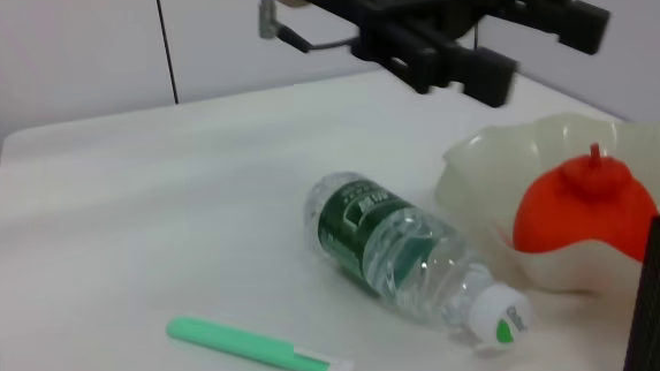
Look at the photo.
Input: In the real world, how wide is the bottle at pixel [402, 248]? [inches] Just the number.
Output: 2.4
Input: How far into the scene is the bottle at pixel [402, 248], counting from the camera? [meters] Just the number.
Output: 0.410
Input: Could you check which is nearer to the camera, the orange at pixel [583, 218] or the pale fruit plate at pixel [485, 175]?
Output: orange
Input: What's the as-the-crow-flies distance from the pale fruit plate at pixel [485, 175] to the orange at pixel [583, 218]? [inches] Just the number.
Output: 3.8
